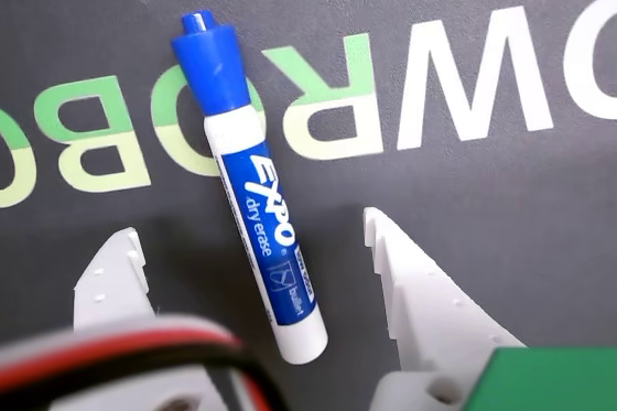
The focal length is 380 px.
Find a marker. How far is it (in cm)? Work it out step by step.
Position in the image: (255, 197)
Edges: (195, 13), (311, 360)
Size in pixels = √((311 - 195)² + (360 - 13)²) = 366 px
True size ≈ 12.1 cm
Distance = focal length · true size / size in pixels = 380 · 12.1 / 366 = 12.6 cm
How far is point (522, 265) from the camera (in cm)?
14.1
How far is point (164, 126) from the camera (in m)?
0.131
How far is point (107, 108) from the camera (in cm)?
13.0
